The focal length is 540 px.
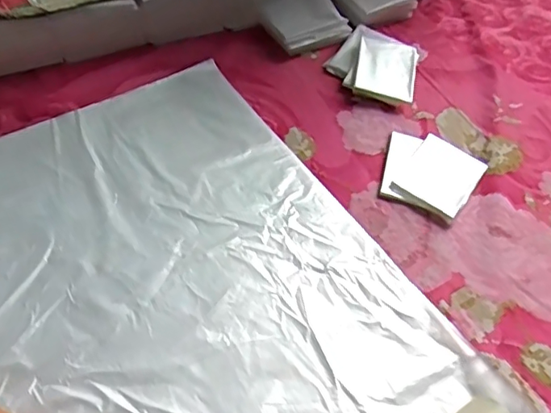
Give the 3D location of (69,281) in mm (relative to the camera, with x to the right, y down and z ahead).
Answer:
(-153, 55, 401)

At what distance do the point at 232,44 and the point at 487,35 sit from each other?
31.0cm

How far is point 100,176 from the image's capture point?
463 millimetres

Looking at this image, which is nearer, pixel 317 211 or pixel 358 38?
pixel 317 211

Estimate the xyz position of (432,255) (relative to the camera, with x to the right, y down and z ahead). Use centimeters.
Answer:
(13.2, 4.1, 45.4)

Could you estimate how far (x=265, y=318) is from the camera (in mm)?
403

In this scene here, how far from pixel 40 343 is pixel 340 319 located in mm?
215

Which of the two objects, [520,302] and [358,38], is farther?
[358,38]

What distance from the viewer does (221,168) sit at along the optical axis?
1.581 ft

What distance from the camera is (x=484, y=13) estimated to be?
0.676 metres

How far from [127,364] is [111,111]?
0.803 feet

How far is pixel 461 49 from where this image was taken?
62.9 cm

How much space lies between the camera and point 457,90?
58.4 cm

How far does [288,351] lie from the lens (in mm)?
388

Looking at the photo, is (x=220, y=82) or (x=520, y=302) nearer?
(x=520, y=302)

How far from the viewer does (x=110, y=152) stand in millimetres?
473

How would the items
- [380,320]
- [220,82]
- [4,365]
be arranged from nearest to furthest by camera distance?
[4,365], [380,320], [220,82]

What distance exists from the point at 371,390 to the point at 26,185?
31.9 cm

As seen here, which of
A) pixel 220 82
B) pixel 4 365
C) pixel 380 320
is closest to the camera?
pixel 4 365

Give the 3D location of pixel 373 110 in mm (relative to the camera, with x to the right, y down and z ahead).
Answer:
(100, -98, 549)

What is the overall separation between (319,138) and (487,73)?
23.3 centimetres

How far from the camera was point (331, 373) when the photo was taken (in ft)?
1.249

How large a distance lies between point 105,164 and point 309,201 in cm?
18.0
